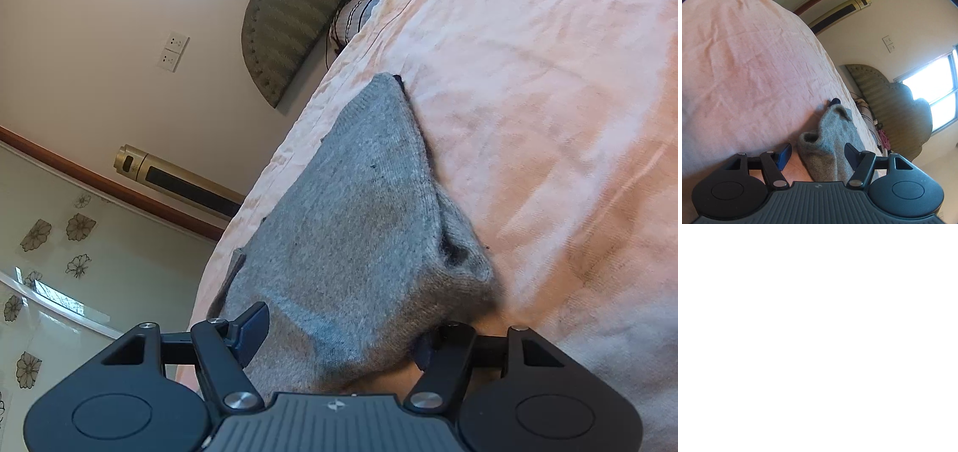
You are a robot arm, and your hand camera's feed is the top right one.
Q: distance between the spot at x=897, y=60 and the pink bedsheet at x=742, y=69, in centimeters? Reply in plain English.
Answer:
A string stretched from the spot at x=897, y=60 to the pink bedsheet at x=742, y=69 would measure 140.3 centimeters.
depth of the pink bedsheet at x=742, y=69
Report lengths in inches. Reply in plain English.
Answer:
In this image, the depth of the pink bedsheet at x=742, y=69 is roughly 5.1 inches.
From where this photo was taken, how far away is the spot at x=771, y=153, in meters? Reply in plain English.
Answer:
From the viewpoint of this photo, the spot at x=771, y=153 is 0.098 meters away.
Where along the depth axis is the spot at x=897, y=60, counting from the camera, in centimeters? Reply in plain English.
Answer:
From the viewpoint of this photo, the spot at x=897, y=60 is 106.4 centimeters away.
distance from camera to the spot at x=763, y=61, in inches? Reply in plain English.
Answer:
The spot at x=763, y=61 has a depth from the camera of 6.6 inches.
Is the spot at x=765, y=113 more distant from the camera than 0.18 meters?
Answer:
no
